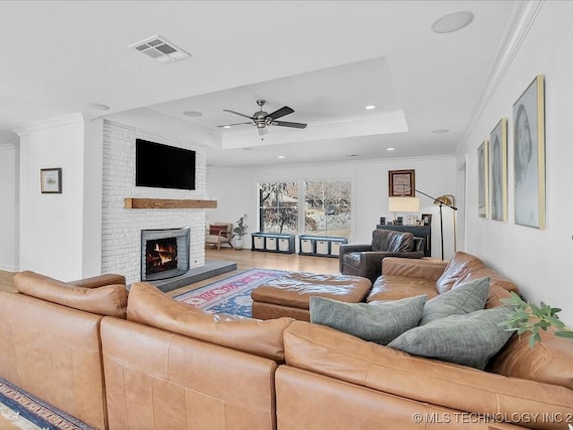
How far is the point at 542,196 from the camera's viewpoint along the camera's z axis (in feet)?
5.07

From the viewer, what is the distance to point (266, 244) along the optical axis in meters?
8.27

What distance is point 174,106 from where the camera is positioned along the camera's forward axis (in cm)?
430

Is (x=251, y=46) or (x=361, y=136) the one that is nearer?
(x=251, y=46)

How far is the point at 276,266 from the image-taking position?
6415mm

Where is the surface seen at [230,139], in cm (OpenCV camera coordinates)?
(-105, -139, 584)

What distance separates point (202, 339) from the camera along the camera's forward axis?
132 cm

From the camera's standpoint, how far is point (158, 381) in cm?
133

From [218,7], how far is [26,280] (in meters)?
1.98

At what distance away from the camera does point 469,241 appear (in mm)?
4253

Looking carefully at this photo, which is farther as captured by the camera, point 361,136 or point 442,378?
point 361,136

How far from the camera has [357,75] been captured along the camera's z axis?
3.29 meters

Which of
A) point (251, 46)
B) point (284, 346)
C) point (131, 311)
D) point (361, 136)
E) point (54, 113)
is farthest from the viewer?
point (361, 136)

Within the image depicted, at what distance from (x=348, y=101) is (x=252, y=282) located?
2.99 m

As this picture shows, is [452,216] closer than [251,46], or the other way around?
[251,46]

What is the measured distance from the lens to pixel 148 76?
105 inches

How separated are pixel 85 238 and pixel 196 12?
10.0 ft

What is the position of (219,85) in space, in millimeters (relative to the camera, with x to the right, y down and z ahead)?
(-608, -1164, 2837)

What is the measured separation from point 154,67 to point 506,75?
2.62m

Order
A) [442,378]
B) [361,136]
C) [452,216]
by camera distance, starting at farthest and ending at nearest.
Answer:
1. [452,216]
2. [361,136]
3. [442,378]

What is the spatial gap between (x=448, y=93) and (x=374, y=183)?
436 centimetres

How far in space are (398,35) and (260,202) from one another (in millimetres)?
6967

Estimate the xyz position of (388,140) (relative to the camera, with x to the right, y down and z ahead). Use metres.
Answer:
(1.62, -1.19, 5.17)
